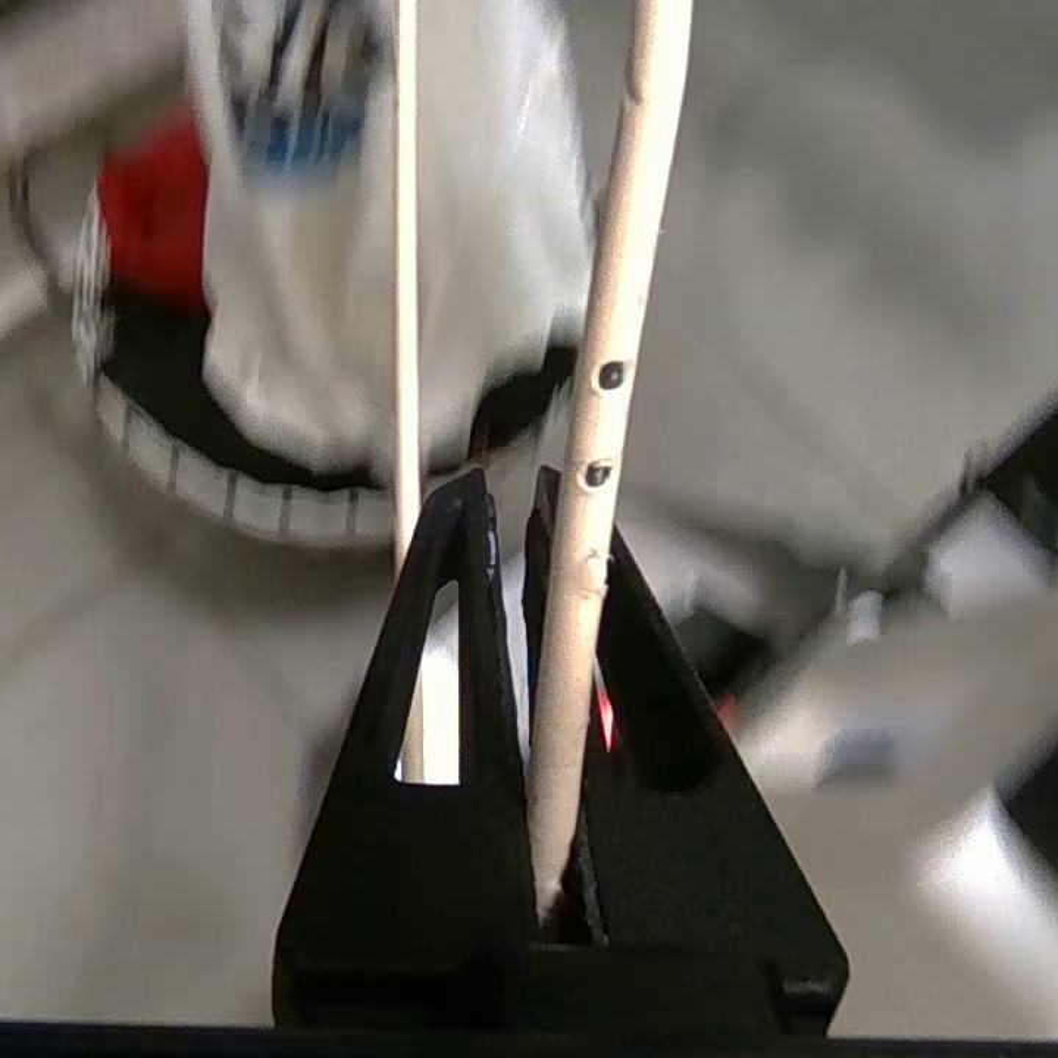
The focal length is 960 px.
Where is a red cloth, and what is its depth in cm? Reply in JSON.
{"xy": [152, 181], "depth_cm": 66.3}
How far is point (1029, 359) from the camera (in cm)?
108.3
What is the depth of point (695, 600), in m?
0.720
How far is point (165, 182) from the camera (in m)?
0.660
